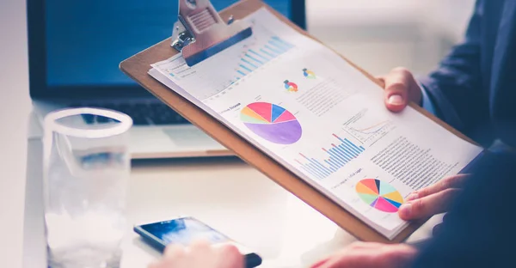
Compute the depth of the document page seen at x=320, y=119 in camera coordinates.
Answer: 844 mm
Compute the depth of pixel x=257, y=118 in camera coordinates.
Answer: 820 mm
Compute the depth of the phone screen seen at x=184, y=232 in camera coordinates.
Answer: 817 mm
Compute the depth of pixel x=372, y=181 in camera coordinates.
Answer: 809 mm
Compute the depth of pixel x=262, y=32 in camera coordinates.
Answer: 920 mm
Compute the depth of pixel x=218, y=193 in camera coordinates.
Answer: 916 mm
